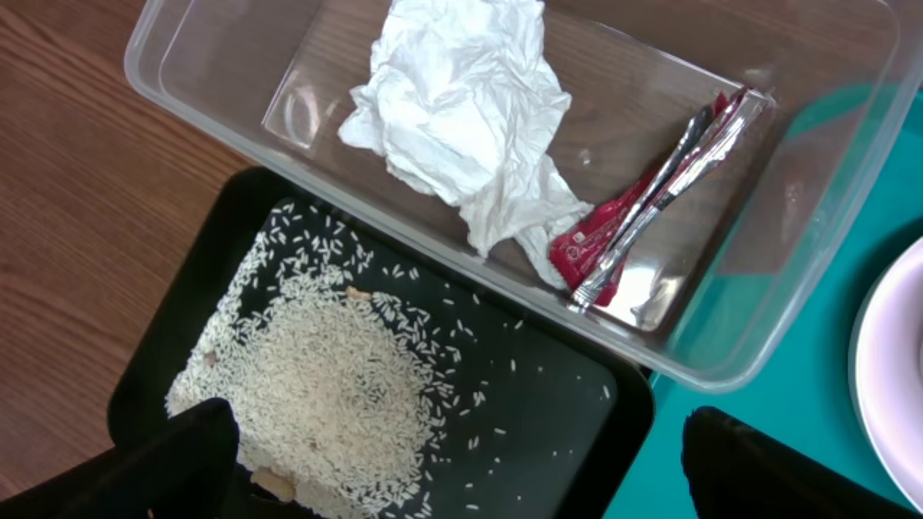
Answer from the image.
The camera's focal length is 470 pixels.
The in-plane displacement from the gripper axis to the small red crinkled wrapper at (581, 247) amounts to 67 millimetres to the right and 36 millimetres down.
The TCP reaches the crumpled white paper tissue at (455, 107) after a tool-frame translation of 4 millimetres to the left, 33 millimetres up and 209 millimetres forward.
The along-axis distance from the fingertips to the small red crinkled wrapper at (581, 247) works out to 168 millimetres.
